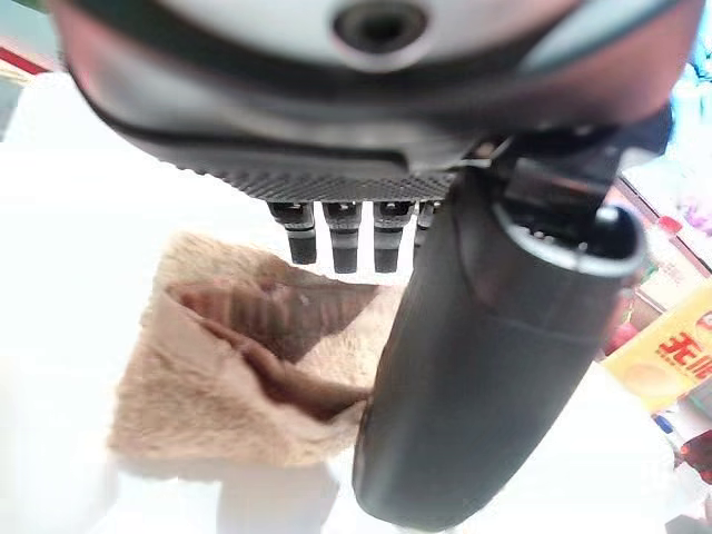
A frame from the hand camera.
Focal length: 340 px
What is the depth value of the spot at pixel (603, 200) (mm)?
58

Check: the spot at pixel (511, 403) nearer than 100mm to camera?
yep

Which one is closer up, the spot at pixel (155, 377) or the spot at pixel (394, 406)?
spot at pixel (394, 406)

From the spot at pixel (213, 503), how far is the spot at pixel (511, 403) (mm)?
111

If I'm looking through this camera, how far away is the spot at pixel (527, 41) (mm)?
40

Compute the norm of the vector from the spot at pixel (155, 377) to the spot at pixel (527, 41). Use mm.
134

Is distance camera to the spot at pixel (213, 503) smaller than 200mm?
yep

